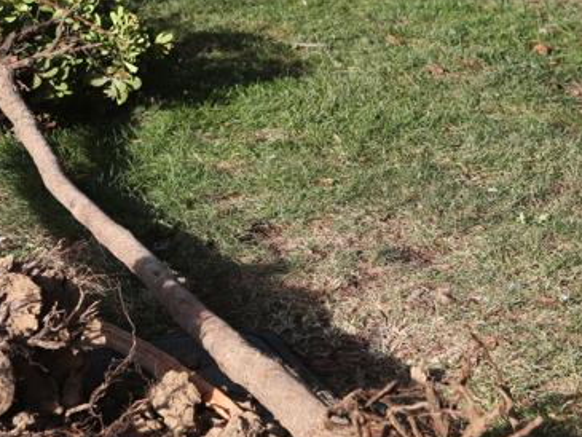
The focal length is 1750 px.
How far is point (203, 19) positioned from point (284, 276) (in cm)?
244

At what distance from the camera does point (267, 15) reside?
280 inches

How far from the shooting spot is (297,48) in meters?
6.73

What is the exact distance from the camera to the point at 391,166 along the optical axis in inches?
218

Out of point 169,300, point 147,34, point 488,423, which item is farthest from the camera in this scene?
point 147,34

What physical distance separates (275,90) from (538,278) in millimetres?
1749

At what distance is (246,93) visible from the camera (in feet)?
20.3

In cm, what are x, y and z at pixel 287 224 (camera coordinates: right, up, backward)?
(-1, -2, -508)

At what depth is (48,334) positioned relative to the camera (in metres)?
3.63

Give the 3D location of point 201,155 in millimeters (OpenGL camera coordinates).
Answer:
(-286, 202, -5591)

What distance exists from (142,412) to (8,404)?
0.37 m

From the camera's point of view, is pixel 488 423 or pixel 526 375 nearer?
pixel 488 423

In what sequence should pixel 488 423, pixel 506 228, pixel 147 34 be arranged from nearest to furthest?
pixel 488 423 < pixel 506 228 < pixel 147 34

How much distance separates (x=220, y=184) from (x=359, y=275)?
769 mm

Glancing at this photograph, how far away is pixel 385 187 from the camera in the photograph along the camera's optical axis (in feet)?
17.6

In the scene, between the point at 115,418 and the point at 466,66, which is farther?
the point at 466,66

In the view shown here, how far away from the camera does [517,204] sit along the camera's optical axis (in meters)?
5.28

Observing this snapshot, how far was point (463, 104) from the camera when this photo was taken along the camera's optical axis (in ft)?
20.2

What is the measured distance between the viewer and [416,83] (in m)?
6.37

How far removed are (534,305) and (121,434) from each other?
1.30m

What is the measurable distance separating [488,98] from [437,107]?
0.25 metres

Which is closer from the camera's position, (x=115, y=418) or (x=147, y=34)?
(x=115, y=418)

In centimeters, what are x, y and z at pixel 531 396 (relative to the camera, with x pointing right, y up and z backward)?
(56, -41, -412)
